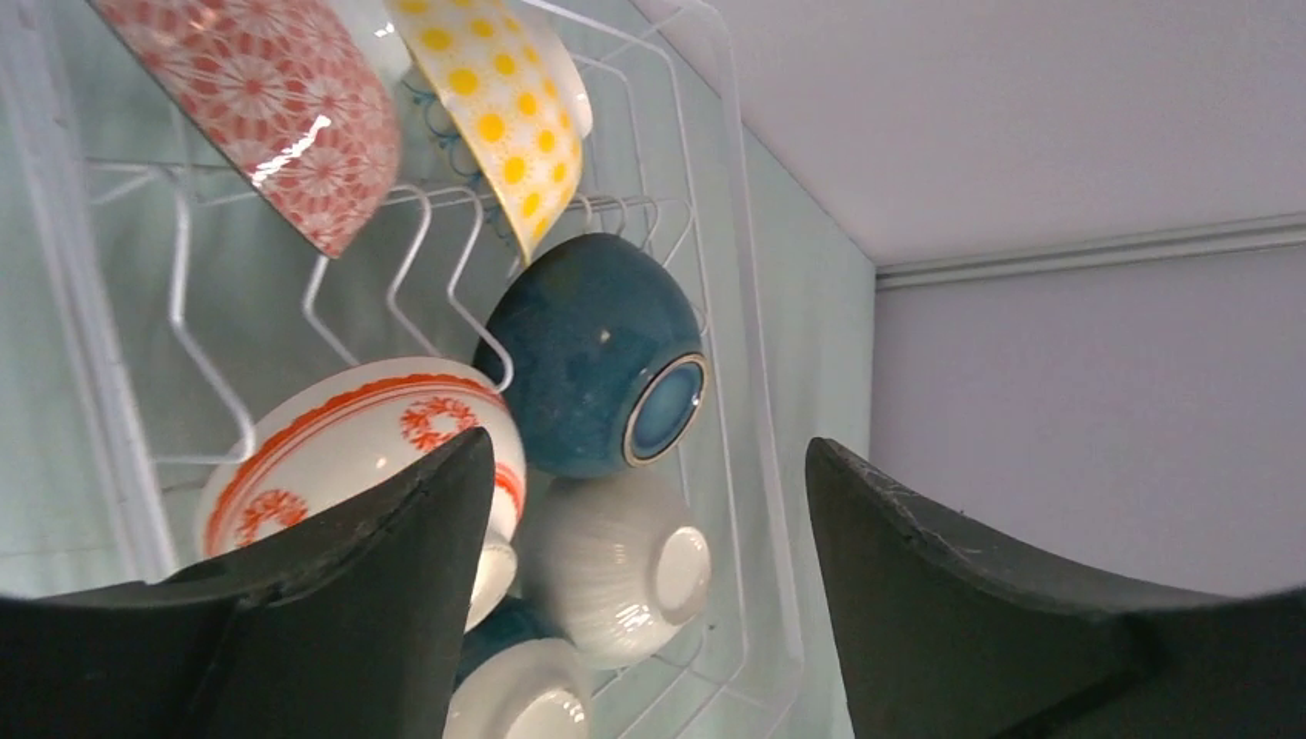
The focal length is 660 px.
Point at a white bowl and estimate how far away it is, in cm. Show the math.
Pixel: (616, 562)
Endpoints: (552, 484), (677, 632)
Size in pixels = sqrt((677 - 552)**2 + (632 - 484)**2) = 194 px
Physical size ~ 10.3 cm
Distance from the camera = focal length * physical size / size in pixels = 660 * 10.3 / 194 = 35.0 cm
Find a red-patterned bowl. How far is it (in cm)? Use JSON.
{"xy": [293, 108], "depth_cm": 16.2}
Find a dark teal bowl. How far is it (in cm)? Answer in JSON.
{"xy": [593, 370], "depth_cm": 27.7}
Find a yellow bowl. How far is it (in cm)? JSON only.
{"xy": [501, 93], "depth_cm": 22.3}
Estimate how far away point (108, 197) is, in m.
0.230
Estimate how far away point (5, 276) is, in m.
0.209
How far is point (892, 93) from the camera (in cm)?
56.3
